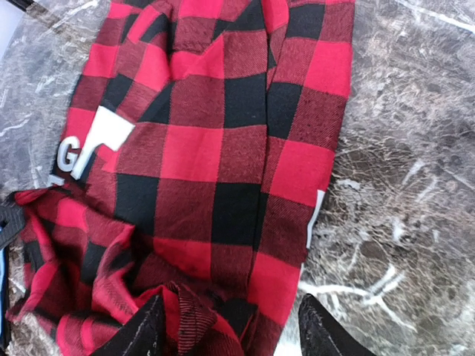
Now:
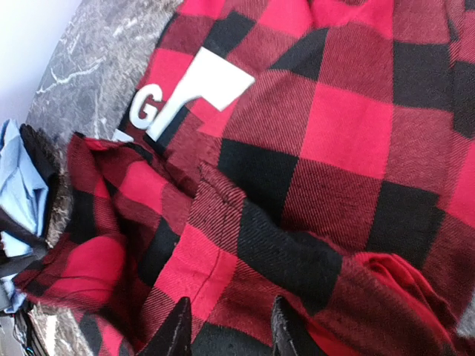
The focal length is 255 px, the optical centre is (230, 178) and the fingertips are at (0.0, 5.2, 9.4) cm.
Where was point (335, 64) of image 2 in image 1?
[179, 109]
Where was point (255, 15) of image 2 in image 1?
[132, 75]
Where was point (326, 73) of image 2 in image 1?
[174, 116]
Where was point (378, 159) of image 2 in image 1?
[213, 169]
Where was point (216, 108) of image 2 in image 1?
[113, 150]
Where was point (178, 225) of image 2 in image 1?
[97, 236]
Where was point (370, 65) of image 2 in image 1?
[206, 103]
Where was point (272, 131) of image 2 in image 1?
[143, 163]
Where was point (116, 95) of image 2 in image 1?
[45, 146]
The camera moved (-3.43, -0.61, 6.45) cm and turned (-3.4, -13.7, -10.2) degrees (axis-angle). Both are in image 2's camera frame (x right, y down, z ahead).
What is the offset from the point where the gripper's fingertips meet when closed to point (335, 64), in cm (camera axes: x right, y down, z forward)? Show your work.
In image 1: (179, 109)
Lens distortion: too large to triangulate
Depth ≈ 10.6 cm
Right of the camera ≈ 5.0 cm
Down from the camera ≈ -5.4 cm
Offset = (right, down, depth) - fingertips = (5.0, -5.4, 10.6) - (0.0, 5.2, 9.4) = (5.0, -10.6, 1.2) cm
Would closing now pinch that exact spot? no
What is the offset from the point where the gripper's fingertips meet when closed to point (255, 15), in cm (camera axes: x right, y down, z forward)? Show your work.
In image 1: (132, 75)
Lens distortion: too large to triangulate
Depth ≈ 14.0 cm
Right of the camera ≈ 1.6 cm
Down from the camera ≈ -10.5 cm
Offset = (right, down, depth) - fingertips = (1.6, -10.5, 14.0) - (0.0, 5.2, 9.4) = (1.6, -15.7, 4.6) cm
Would closing now pinch that exact spot? no
